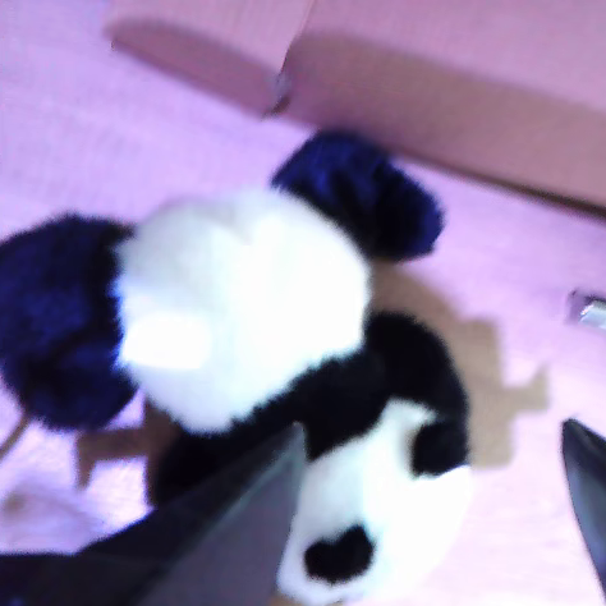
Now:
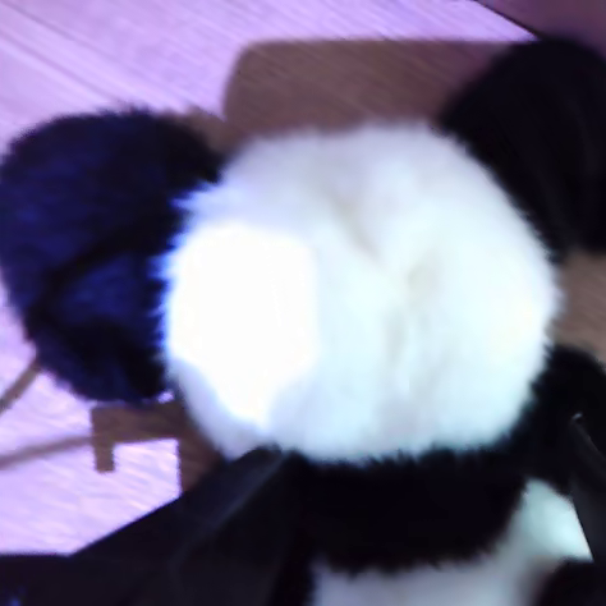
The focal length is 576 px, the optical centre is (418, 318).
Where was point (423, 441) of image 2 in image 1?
[298, 367]
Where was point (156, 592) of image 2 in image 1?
on the gripper
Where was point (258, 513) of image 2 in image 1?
on the gripper
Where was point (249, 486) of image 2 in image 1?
on the gripper
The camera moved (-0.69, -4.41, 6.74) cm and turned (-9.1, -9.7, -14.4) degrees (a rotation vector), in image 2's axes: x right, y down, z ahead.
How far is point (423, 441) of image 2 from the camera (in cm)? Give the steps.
Same point in image 1: (298, 367)
Lens distortion: small
Corrected for the turn = (298, 367) rotated by (9.1, 9.7, 14.4) degrees = (399, 257)
Shift in y = 257 - 441 = -184 px
Pixels from centre = 257 - 318 = -61 px
Depth = (focal length * move down - pixels from centre * move ahead) / shift = (576 * (-4.41) - (-61) * 6.74) / (-184) = (-2540.16 - (-411.14)) / (-184) = -2129.02 / (-184) = 11.6 cm
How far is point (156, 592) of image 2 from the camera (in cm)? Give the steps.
Same point in image 1: it moves with the camera, so can't triangulate
Estimated depth ~ 7.5 cm
